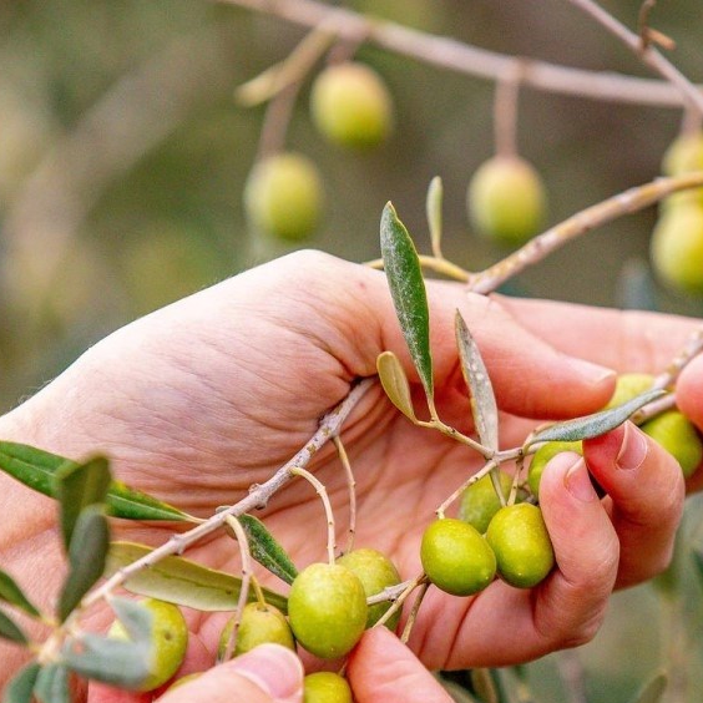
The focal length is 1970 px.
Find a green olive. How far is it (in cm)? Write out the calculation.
Location: (327, 608)
Edges: (323, 562), (330, 658)
Apparent span = sqrt((330 - 323)^2 + (658 - 562)^2) = 96 px
Actual span ≈ 1.7 cm
Depth = focal length * actual span / apparent span = 1970 * 1.7 / 96 = 34.9 cm
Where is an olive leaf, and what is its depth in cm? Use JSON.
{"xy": [50, 464], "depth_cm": 34.5}
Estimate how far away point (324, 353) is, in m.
0.418
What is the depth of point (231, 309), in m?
0.420
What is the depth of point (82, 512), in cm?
31.0
